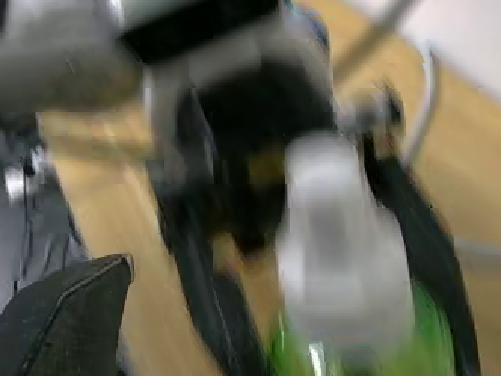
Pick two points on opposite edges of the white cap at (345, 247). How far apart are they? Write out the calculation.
Real size ≈ 2.6 cm
Edges: (279, 259), (402, 238)
Size in the image = √((402 − 279)² + (259 − 238)²) = 125 px
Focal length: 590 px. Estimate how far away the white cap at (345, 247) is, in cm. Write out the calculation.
Distance from the camera = focal length × real size ÷ size in the image = 590 × 2.6 ÷ 125 = 12.3 cm
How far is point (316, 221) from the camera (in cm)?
10.8
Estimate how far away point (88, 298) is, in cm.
8.7
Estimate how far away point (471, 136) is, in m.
0.403
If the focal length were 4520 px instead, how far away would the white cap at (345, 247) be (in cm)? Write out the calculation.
Distance from the camera = focal length × real size ÷ size in the image = 4520 × 2.6 ÷ 125 = 94.0 cm
